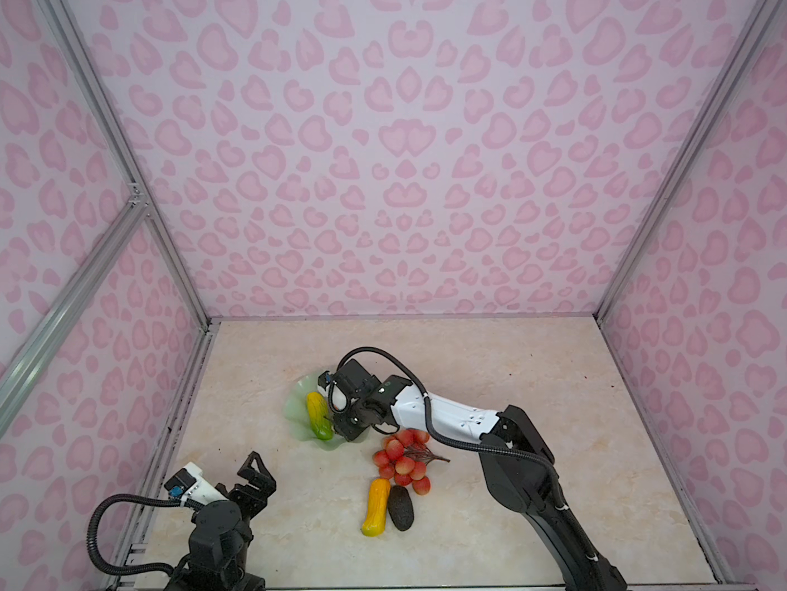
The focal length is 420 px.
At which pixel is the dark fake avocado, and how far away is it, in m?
(399, 496), 0.868 m
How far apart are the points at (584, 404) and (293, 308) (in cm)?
84.1
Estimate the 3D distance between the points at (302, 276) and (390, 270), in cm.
24.6
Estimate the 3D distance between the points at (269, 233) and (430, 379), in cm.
55.6
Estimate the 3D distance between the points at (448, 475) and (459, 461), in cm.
4.8
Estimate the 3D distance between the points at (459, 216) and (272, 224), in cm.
46.7
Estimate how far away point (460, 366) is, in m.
1.123
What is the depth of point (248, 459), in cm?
70.8
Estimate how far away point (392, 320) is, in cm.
122.6
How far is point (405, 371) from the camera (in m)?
0.736
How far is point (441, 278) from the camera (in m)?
1.170
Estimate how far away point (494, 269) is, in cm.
114.4
